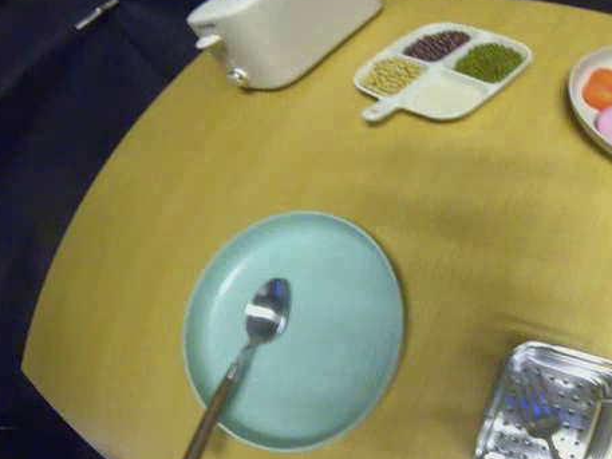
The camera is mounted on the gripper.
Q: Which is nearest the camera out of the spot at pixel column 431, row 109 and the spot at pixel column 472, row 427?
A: spot at pixel column 472, row 427
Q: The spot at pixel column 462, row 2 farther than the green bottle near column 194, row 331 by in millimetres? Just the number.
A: not found
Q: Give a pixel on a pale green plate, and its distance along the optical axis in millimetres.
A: column 331, row 365, 326 millimetres
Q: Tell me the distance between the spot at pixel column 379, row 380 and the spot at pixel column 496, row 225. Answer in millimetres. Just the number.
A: 167
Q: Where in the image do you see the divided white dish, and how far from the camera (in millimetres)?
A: column 443, row 68, 431 millimetres
